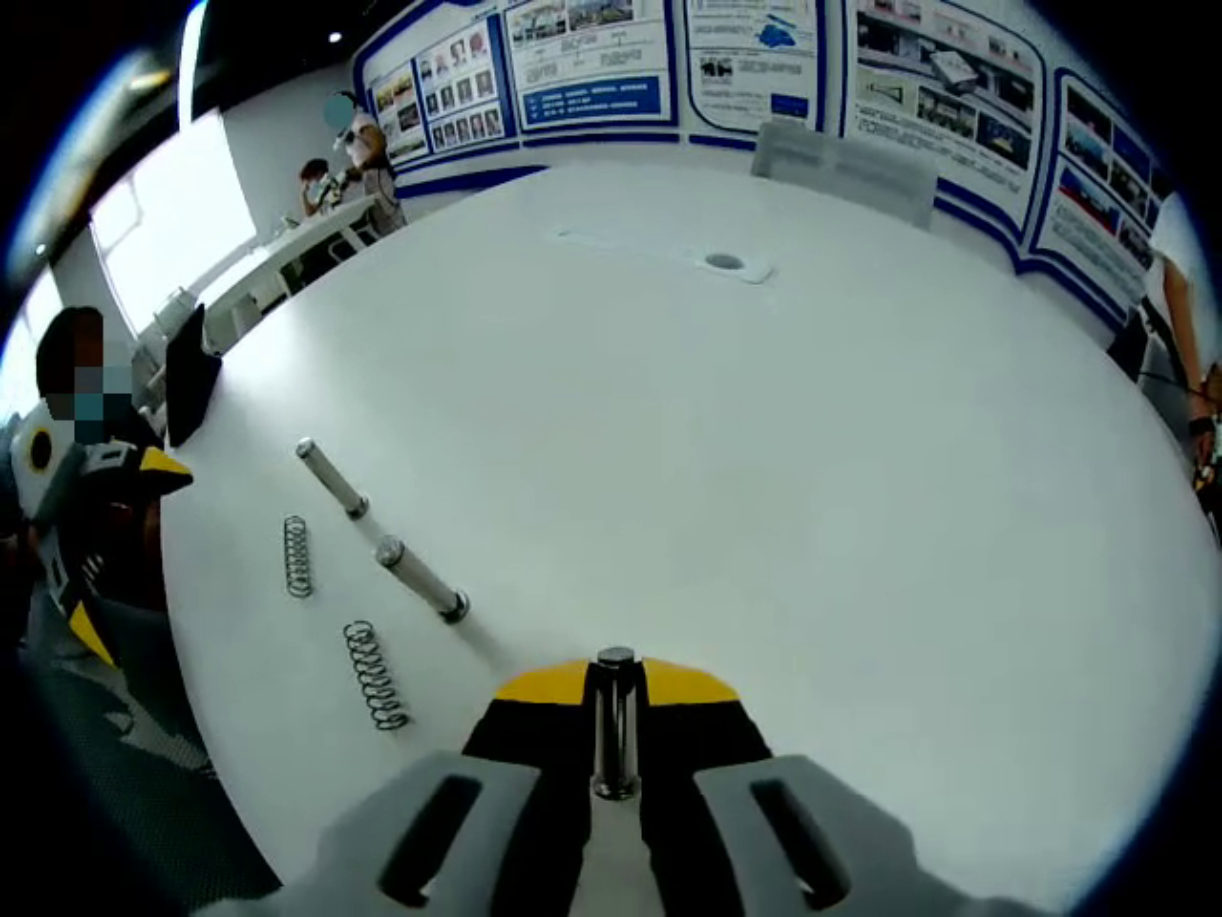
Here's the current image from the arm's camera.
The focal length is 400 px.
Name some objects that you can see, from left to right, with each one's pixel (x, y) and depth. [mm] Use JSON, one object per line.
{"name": "metal coil spring", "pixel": [294, 530], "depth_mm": 191}
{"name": "metal coil spring", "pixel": [379, 692], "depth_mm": 140}

